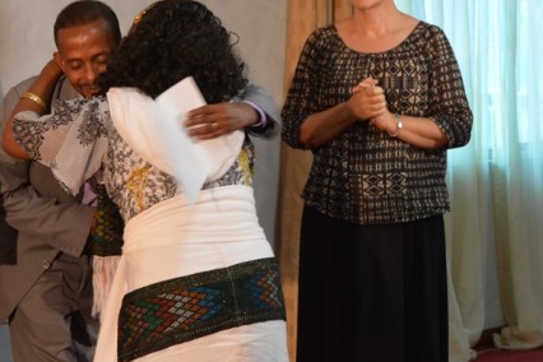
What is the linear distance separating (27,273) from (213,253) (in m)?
0.71

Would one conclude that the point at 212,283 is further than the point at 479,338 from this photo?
No

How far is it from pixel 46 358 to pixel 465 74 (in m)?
2.98

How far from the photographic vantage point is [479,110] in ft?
17.3

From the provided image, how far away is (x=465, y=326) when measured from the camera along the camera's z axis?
17.3 ft

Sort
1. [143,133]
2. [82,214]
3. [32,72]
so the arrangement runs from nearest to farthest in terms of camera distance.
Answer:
[143,133], [82,214], [32,72]

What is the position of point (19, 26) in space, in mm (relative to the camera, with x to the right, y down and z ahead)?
(-881, -543, 3905)

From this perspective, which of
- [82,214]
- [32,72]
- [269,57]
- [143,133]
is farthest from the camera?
[269,57]

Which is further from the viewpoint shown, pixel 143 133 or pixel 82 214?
pixel 82 214

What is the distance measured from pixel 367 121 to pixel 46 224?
1.01 meters

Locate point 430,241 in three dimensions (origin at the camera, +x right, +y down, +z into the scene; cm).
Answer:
(46, 17, 329)

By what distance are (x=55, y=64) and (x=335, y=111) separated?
2.91 ft

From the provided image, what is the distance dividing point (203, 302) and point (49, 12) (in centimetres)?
204

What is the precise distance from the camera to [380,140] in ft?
10.6

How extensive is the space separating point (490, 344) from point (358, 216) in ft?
8.15

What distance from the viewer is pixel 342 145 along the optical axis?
10.8ft

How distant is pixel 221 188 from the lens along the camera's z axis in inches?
90.7

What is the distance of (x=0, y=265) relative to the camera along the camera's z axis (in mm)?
2831

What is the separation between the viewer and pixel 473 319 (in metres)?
5.28

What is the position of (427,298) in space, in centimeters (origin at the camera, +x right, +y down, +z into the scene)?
(45, 34, 328)

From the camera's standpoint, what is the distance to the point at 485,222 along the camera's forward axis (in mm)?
5307

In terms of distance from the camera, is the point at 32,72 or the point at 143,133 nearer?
the point at 143,133

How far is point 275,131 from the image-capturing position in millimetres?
2577
